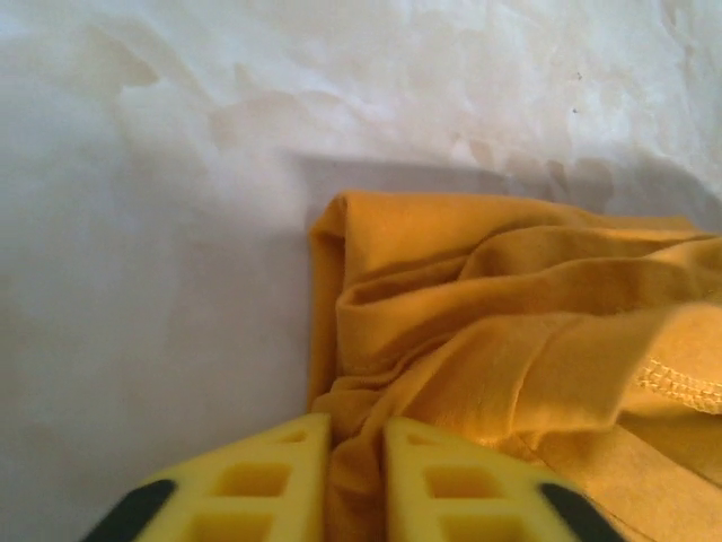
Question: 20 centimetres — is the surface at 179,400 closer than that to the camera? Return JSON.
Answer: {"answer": true}

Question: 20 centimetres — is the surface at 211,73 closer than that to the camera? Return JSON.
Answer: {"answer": true}

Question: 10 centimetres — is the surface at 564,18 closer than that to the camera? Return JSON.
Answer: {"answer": false}

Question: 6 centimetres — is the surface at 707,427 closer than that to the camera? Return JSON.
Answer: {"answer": false}

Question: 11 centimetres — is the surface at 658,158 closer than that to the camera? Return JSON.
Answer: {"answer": false}

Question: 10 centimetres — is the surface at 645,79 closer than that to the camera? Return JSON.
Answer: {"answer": false}

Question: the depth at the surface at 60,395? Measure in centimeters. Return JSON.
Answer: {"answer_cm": 7.8}

